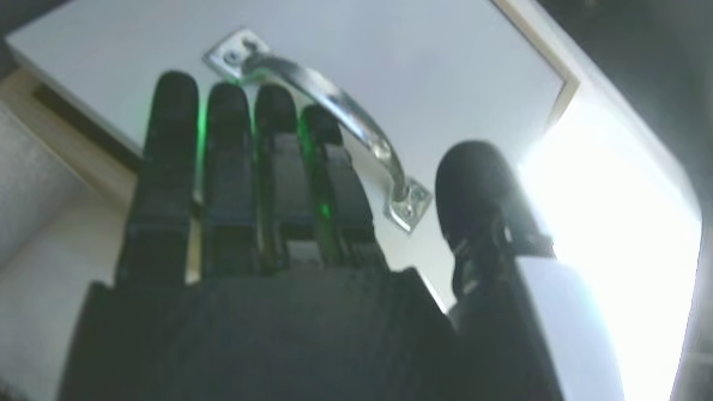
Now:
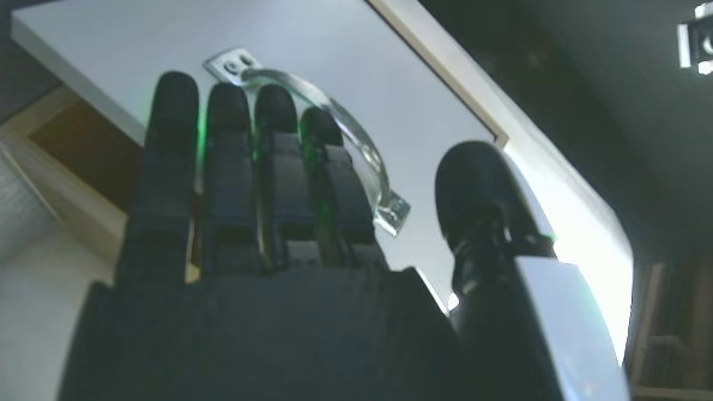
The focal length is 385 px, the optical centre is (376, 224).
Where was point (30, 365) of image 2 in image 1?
[72, 332]
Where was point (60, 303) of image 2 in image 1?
[97, 269]
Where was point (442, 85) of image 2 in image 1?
[504, 19]
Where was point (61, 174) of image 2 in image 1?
[71, 137]
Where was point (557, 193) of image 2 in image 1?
[622, 146]
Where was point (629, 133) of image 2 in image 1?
[707, 76]
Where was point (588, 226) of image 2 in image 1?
[654, 183]
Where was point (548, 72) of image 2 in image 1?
[615, 6]
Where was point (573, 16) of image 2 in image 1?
out of view
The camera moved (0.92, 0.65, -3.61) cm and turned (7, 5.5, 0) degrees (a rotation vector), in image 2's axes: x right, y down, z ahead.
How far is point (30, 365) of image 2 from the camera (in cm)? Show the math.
Match in image 1: (72, 332)
Lens distortion: too large to triangulate
Depth by eye ≈ 31.1 cm
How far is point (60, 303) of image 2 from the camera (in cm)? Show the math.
Match in image 1: (97, 269)
Lens distortion: too large to triangulate
Depth by eye ≈ 33.6 cm
